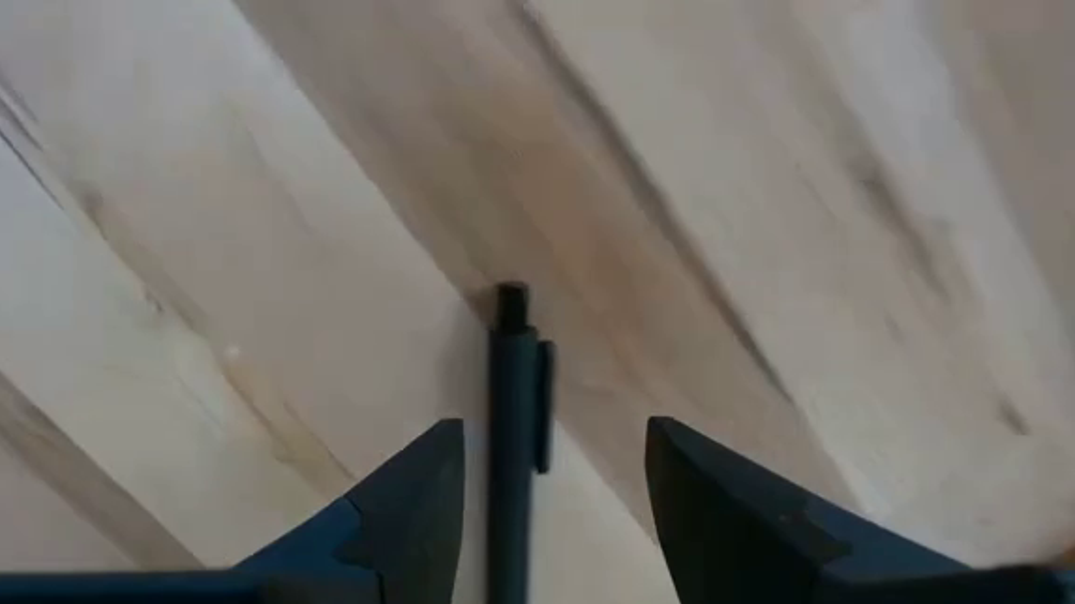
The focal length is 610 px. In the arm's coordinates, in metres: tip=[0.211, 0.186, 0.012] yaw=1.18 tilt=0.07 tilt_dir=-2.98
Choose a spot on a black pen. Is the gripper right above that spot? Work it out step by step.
Black pen: pixel (513, 477)
Spot straight below the gripper: (556, 397)
Offset right in the image ≈ -0.009 m
Offset up in the image ≈ -0.018 m
Image right, in the arm's axes = (cos(yaw), sin(yaw)) = (cos(1.18), sin(1.18)) = (0.381, 0.925)
Image up, in the arm's axes = (-sin(yaw), cos(yaw)) = (-0.925, 0.381)
Move = offset right · image right + offset up · image up = -0.009 · (0.381, 0.925) + (-0.018) · (-0.925, 0.381) = (0.013, -0.015) m
New position = tip + move = (0.211, 0.186) + (0.013, -0.015) = (0.224, 0.171) m
Length of the move = √(0.013² + (-0.015)²) = 0.01985 m
Lined up (within 0.02 m)? 0.01985 < 0.02, so yes
